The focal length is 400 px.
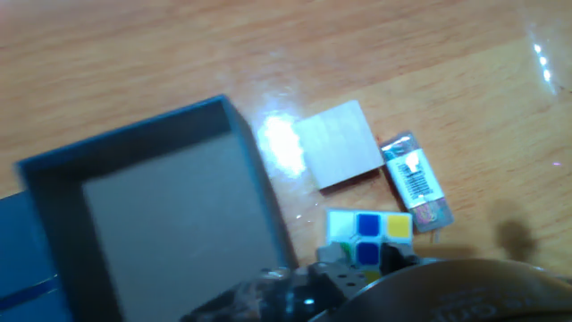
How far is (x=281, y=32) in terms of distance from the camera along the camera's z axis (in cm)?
39.9

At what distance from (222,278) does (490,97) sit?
0.309 metres

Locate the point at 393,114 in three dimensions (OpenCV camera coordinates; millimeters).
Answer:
(99, -47, 394)

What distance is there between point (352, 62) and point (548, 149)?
205 mm

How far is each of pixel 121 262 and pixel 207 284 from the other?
84 mm

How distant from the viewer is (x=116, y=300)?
14.61 inches

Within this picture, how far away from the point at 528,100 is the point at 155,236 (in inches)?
14.93

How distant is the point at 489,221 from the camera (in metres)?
0.391

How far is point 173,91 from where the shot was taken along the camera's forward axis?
0.402 meters

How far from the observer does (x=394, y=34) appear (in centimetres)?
39.5

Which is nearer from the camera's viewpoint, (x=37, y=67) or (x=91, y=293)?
(x=91, y=293)

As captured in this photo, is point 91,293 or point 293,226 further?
point 293,226

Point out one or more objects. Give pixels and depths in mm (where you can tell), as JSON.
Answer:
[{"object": "block", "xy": [340, 146], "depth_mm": 345}, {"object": "small barcode tag", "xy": [416, 193], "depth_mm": 342}, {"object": "cube", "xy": [369, 234]}]

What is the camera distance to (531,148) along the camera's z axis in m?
0.389

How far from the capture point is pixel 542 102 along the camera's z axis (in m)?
0.389

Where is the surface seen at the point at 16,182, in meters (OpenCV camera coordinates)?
(-0.277, 0.019, 0.408)

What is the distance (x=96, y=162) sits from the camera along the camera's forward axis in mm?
356
